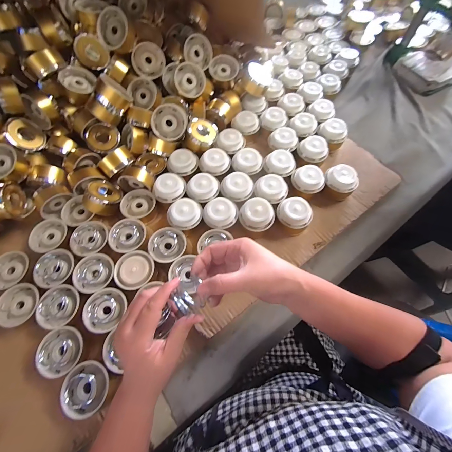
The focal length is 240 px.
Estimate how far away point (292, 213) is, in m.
0.44
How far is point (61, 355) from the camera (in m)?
0.35
